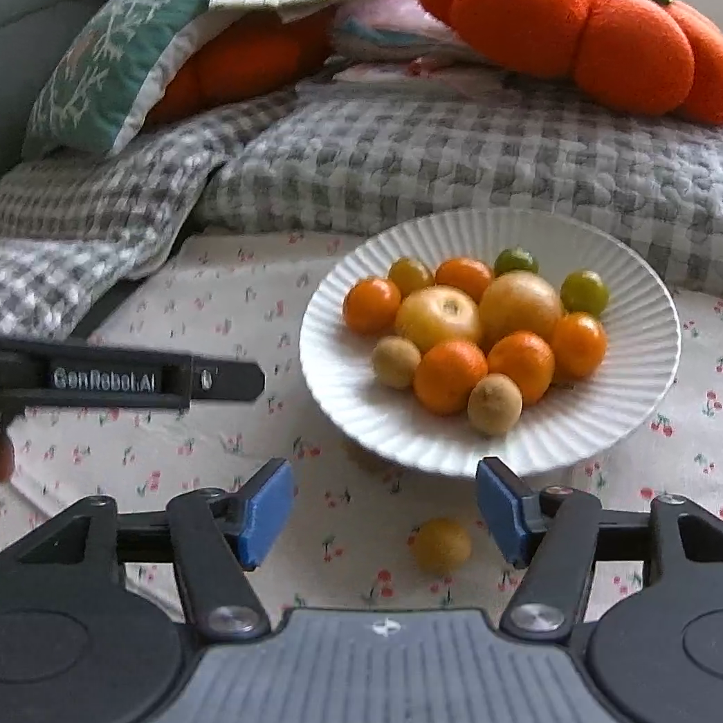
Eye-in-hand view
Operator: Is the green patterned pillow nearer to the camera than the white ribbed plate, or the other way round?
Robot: white ribbed plate
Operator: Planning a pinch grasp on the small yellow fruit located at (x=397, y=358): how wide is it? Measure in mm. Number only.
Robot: 24
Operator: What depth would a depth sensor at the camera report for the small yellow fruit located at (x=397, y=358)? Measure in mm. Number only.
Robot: 262
